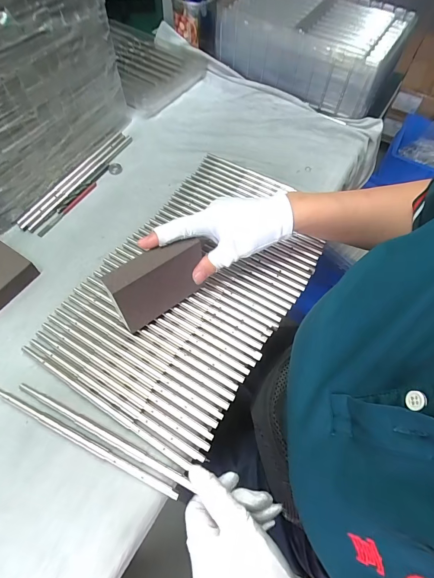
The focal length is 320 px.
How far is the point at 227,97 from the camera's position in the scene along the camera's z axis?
0.550 metres

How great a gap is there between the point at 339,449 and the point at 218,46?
625mm

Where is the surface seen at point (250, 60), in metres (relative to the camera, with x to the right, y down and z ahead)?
(0.056, -0.378, 0.531)

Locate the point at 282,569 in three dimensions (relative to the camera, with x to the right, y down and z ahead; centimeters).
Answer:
(4.8, 20.5, 23.4)

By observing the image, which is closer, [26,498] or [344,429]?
[344,429]

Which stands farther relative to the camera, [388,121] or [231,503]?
[388,121]

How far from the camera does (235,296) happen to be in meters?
0.367

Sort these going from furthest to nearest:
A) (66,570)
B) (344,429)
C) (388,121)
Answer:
(388,121)
(66,570)
(344,429)

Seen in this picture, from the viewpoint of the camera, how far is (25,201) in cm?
41.3

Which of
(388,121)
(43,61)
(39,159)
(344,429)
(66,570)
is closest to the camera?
(344,429)

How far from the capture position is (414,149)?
1.239 metres

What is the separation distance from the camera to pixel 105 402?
1.009 ft

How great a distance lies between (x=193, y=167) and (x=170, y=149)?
6.2cm

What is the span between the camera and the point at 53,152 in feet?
1.377

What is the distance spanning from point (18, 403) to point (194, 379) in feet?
0.554

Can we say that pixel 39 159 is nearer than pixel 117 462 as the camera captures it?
No

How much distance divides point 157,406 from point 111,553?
115 millimetres

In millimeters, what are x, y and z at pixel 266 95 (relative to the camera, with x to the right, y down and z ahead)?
(83, -323, 535)

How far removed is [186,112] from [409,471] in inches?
21.64

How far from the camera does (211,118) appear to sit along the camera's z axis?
1.718 feet

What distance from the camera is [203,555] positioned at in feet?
0.821

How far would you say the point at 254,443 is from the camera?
42.2 centimetres

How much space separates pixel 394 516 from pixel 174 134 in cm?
52.7
